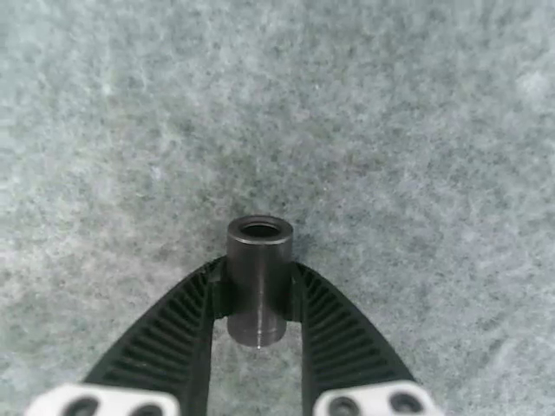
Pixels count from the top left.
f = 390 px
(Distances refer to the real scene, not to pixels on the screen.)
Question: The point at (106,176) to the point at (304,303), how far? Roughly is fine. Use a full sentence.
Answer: A straight line from the point at (106,176) to the point at (304,303) would be 7 cm long.

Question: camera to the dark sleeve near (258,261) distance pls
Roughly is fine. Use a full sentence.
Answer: The distance between the camera and the dark sleeve near (258,261) comes out to 11 cm.

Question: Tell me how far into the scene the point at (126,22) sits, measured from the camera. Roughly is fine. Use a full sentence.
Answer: The camera is separated from the point at (126,22) by 11 cm.

